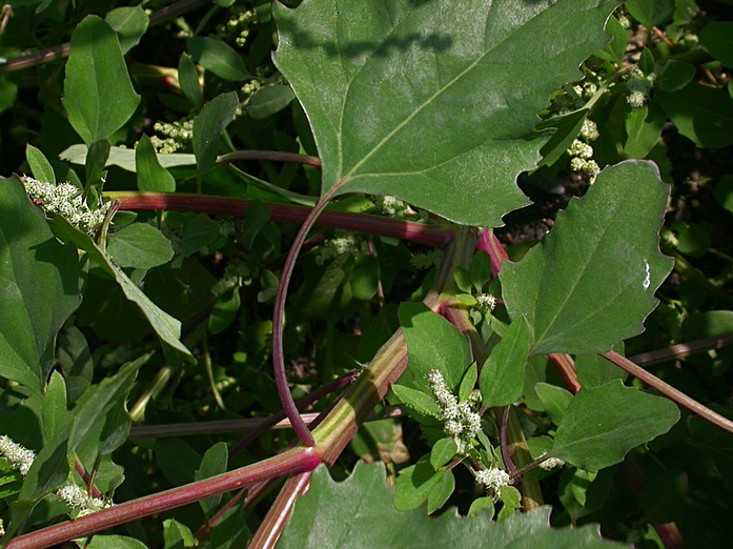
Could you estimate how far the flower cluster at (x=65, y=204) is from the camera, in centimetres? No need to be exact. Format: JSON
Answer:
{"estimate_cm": 24}
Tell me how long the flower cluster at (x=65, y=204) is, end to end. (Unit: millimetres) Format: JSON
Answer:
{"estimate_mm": 18}
